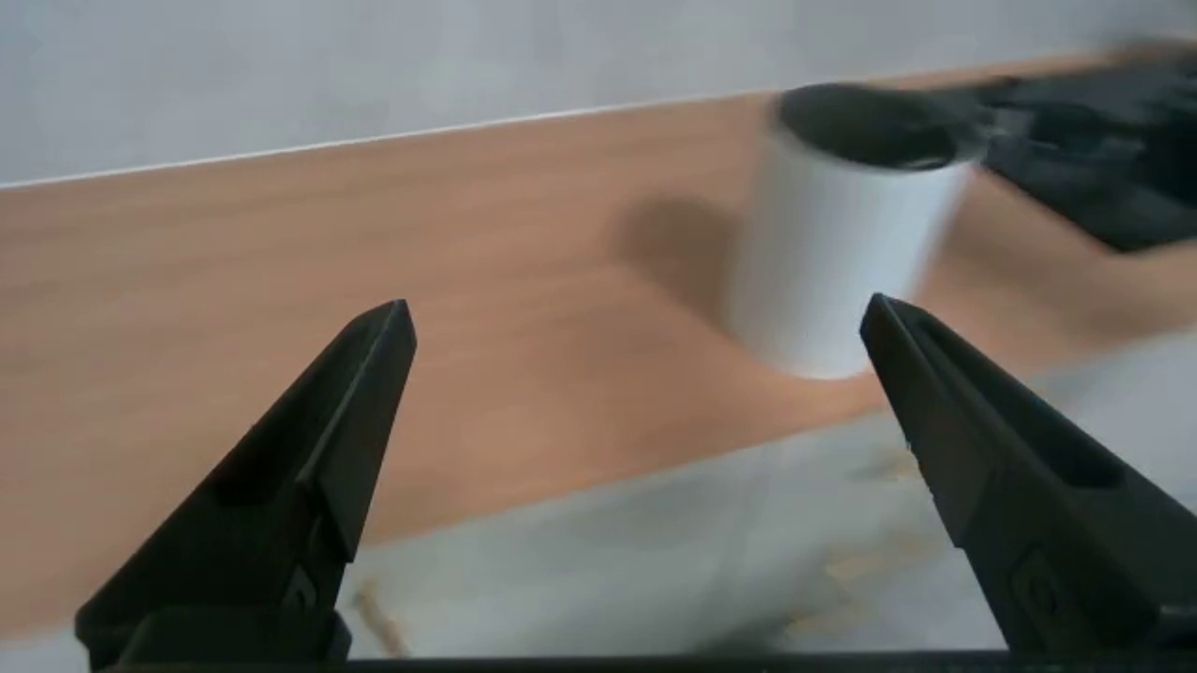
Query: What does the holder located at (844, 243) measure across?
Options: 8.3 centimeters | 13.2 centimeters | 20.9 centimeters | 5.3 centimeters
Result: 13.2 centimeters
Query: Would you say the cooktop located at (1104, 159) or the holder located at (844, 243) is farther from the camera?
Options: the holder | the cooktop
Result: the cooktop
Query: How much does the holder located at (844, 243) measure along its longest side?
Options: 54.9 centimeters | 83.4 centimeters | 23.9 centimeters | 36.2 centimeters
Result: 23.9 centimeters
Query: how far between the holder located at (844, 243) and the cooktop located at (1104, 159)
Options: 72.1 centimeters | 146.5 centimeters | 35.5 centimeters | 297.4 centimeters
Result: 72.1 centimeters
